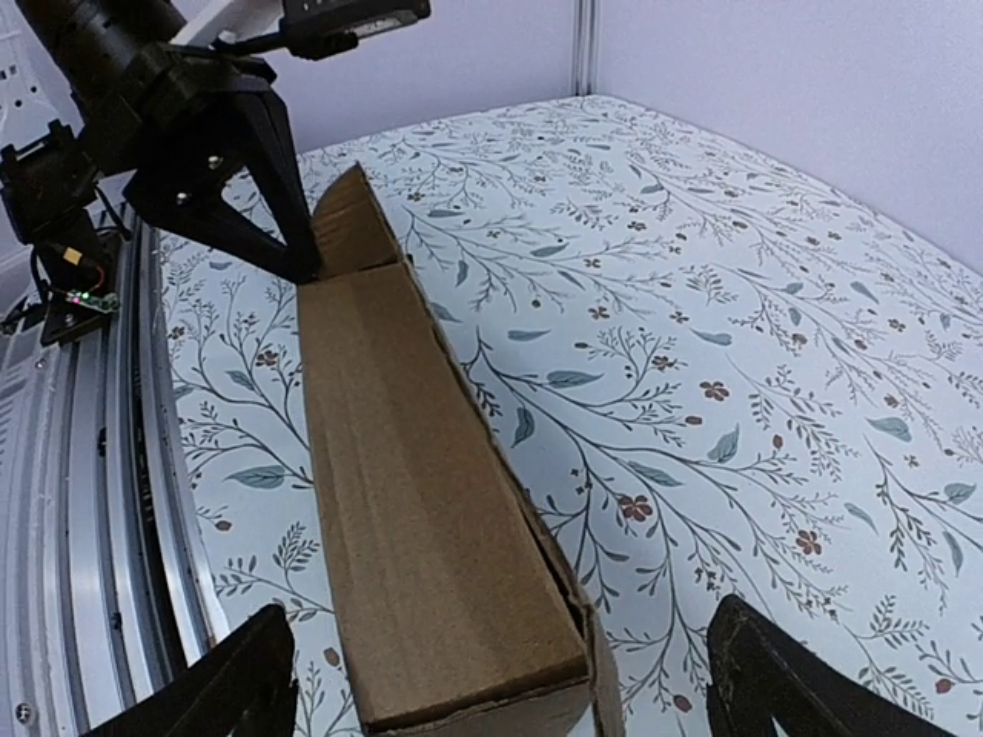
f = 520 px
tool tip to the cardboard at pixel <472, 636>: 0.8 cm.
